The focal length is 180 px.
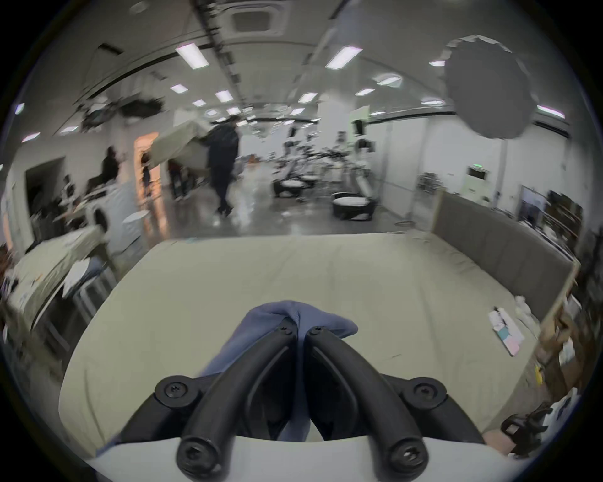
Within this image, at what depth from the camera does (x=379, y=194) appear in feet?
11.455

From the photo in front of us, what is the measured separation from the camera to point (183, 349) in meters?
0.364

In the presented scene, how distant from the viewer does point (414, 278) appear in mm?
690

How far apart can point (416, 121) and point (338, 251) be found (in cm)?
286.4

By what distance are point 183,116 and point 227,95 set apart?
1966 millimetres

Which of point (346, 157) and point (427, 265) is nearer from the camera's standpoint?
point (427, 265)

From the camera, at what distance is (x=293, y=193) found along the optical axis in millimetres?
3859

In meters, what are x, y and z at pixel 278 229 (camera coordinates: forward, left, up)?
(2.389, 0.310, 0.165)

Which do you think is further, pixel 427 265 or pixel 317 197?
pixel 317 197

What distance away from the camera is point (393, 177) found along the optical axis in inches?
117.67

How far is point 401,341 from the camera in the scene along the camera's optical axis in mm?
417

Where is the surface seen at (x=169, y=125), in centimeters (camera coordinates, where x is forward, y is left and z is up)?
(453.1, 499.1, 440.1)

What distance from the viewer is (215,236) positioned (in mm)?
2134

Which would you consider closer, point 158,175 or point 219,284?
point 219,284

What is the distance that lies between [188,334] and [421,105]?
34.757 feet

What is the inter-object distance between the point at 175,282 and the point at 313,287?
1.892 ft

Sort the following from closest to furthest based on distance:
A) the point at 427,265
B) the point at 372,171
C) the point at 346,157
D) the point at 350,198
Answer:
the point at 427,265, the point at 346,157, the point at 350,198, the point at 372,171

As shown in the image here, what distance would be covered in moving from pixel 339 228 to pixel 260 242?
5.547 ft

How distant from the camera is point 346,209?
104.05 inches

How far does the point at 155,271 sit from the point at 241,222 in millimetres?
2027

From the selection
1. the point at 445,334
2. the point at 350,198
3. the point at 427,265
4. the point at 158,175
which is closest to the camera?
the point at 445,334

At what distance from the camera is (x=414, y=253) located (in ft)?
2.951

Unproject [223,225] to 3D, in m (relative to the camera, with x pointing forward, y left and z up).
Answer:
(2.470, 1.156, 0.237)
